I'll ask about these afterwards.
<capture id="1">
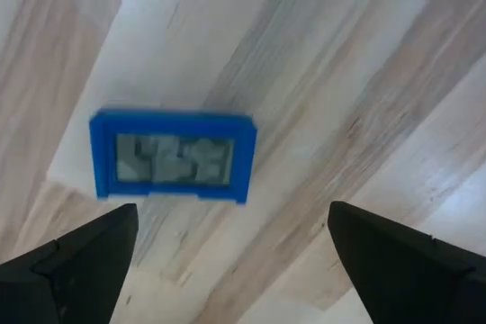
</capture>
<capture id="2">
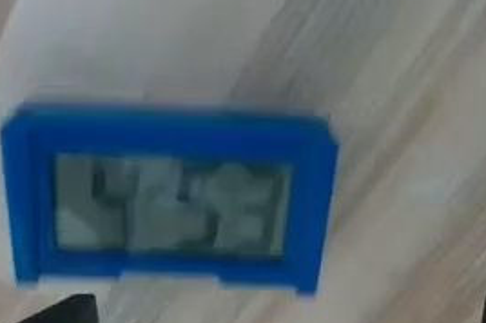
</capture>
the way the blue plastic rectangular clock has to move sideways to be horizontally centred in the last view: right.
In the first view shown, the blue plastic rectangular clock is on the left.
